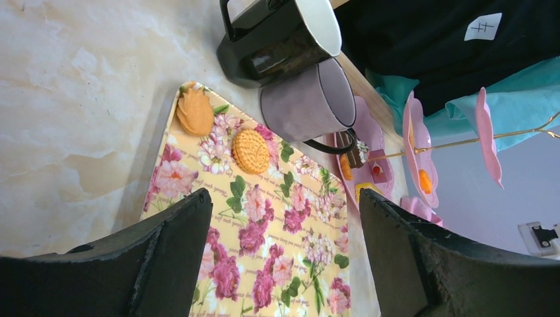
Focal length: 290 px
If you reflected this image in a mirror held along its side edge, would the reflection show the biscuit seen at <251, 154> to the left or right of the orange snack seen at <426, 184>?
right
In a swap of the orange snack seen at <426, 184> and the biscuit seen at <251, 154>, is the orange snack seen at <426, 184>'s trip across the image toward the left or right?
left
If the black mug seen at <282, 36> were perfectly sharp in this shot, would any blur on the orange snack seen at <426, 184> come from it being behind the focus or in front of the focus?
behind the focus
Which of the biscuit seen at <251, 154> or the black mug seen at <282, 36> sits with a smaller gap to the image's lower border?
the biscuit
Reading the image line by line, starting at the top like a page of text, which of the black mug seen at <282, 36> or the biscuit seen at <251, 154> comes earlier?
the black mug
